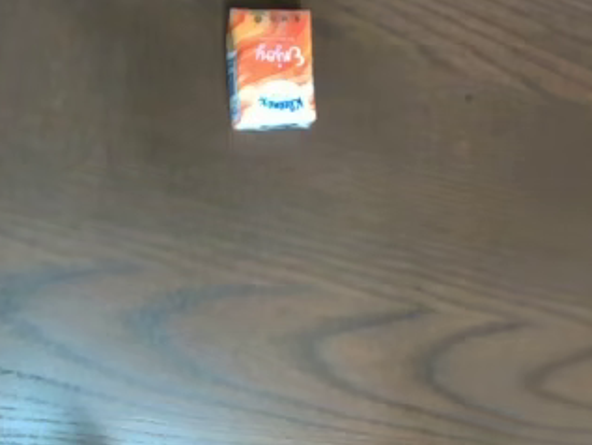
- Checking: how far is the orange packet seen at (271, 75) from my camera right now?
(A) 25.0 cm
(B) 16.1 cm
(C) 38.9 cm
- (C) 38.9 cm
- Hey, how wide's the orange packet seen at (271, 75)?
(A) 1.2 cm
(B) 0.5 cm
(C) 2.5 cm
(D) 5.3 cm
- (D) 5.3 cm
- How long would the orange packet seen at (271, 75) be if I held it up to a ruler?
(A) 11.5 cm
(B) 5.0 cm
(C) 7.6 cm
(D) 17.4 cm
- (C) 7.6 cm
